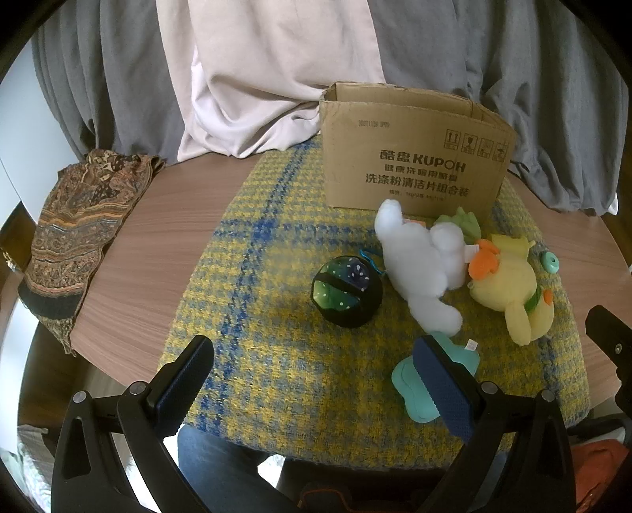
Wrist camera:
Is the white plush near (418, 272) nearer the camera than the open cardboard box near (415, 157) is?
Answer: Yes.
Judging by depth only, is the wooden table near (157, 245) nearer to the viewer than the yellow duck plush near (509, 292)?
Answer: No.
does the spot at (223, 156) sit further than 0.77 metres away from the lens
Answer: No.
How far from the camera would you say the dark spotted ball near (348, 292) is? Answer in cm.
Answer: 18.8 centimetres.
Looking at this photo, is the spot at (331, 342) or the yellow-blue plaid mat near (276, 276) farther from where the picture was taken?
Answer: The yellow-blue plaid mat near (276, 276).
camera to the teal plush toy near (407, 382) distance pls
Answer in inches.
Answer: 6.5 inches.
